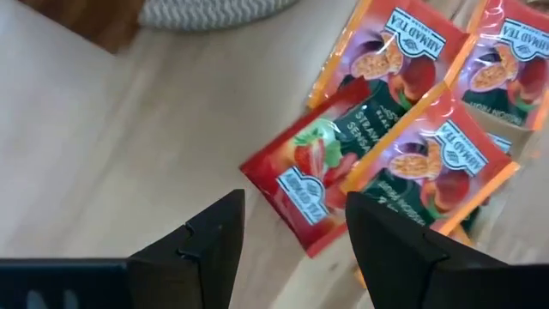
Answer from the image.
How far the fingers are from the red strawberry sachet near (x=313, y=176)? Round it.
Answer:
4 cm
